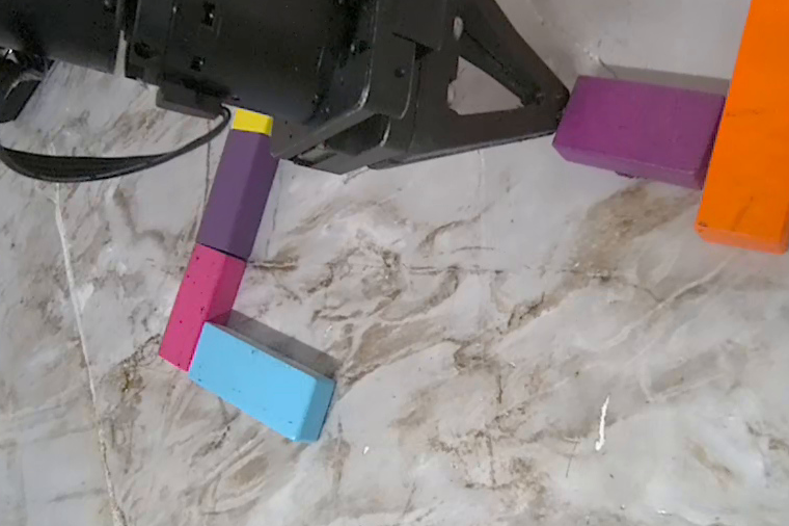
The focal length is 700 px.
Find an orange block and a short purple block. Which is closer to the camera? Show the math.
Orange block: at (780, 84), depth ~ 23.0 cm
Short purple block: at (634, 128), depth ~ 25.3 cm
Comparison: 23.0 < 25.3
Closer to the camera: orange block
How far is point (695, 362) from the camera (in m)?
0.24
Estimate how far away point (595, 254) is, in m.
0.27
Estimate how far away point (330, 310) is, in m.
0.33
